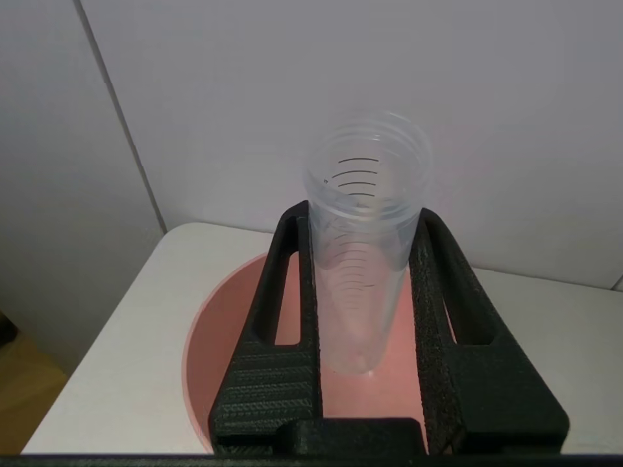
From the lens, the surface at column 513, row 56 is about 22.3 centimeters away.
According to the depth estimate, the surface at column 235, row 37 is 25.3 centimeters from the camera.
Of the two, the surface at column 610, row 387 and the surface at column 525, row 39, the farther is the surface at column 610, row 387.
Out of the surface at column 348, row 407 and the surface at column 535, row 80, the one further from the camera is the surface at column 348, row 407.
